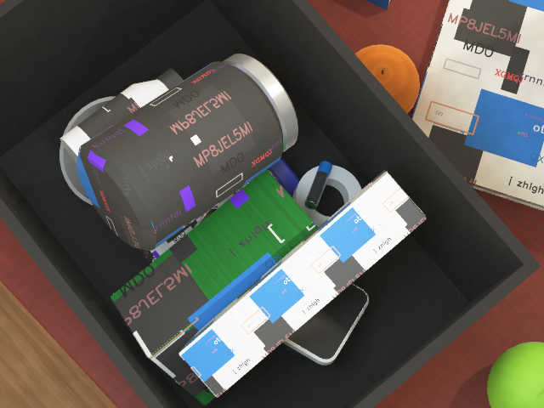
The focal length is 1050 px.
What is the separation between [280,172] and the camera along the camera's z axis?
0.874 metres

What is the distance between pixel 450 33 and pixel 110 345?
1.462 ft

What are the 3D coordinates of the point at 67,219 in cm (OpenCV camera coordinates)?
(-18.1, 1.4, 93.4)

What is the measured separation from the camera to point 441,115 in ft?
3.073

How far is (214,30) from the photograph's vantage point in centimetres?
96.9

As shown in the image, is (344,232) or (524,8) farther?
(524,8)

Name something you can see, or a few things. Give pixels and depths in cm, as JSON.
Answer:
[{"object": "jar", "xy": [187, 150], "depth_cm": 69.6}]

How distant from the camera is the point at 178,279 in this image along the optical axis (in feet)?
2.542

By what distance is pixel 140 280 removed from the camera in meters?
0.789

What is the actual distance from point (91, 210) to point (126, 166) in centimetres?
26.5

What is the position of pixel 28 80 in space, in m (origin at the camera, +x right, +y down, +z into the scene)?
(-0.198, -0.101, 0.857)

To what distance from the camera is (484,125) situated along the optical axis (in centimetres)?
93.4

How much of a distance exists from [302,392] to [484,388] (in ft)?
0.511

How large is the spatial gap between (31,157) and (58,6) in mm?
198

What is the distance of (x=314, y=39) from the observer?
0.762 m

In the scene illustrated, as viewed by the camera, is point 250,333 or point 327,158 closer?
point 250,333

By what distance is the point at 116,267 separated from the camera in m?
0.925
